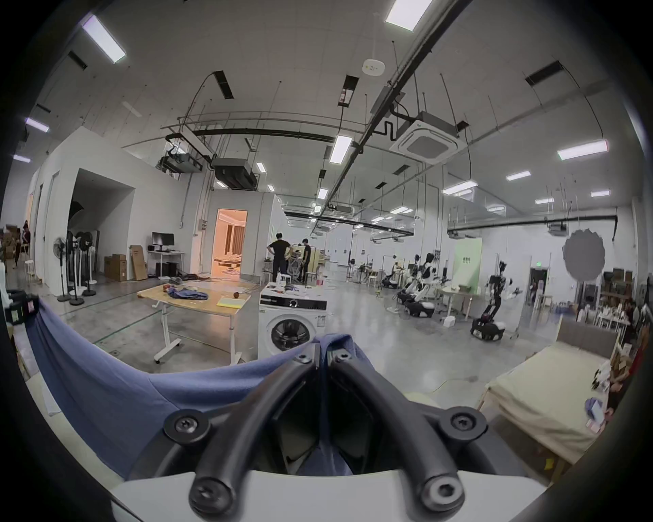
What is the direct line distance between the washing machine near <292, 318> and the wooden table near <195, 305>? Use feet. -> 2.7 ft.
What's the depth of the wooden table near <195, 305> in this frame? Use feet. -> 4.3 ft.
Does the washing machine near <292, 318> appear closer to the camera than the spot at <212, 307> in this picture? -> Nope.
